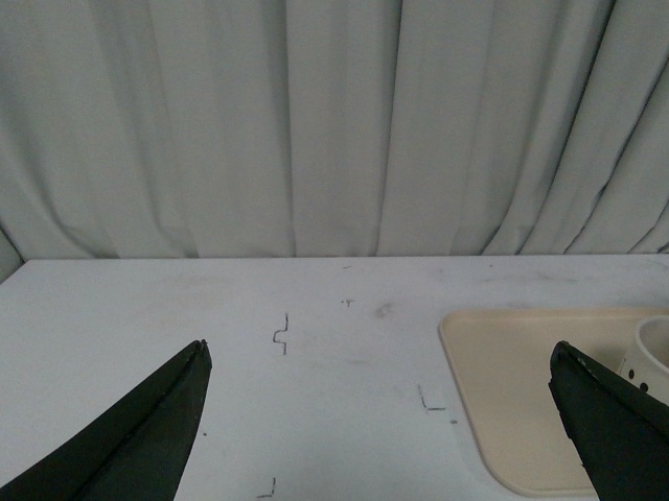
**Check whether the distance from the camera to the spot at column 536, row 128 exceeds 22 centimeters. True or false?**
true

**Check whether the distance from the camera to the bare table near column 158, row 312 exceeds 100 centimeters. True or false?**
false

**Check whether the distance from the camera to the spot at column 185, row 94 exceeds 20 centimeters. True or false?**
true

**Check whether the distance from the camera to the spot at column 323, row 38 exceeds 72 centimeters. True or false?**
false

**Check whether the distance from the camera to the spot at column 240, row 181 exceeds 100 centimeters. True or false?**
false

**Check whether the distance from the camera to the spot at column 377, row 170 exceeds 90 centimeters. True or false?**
false

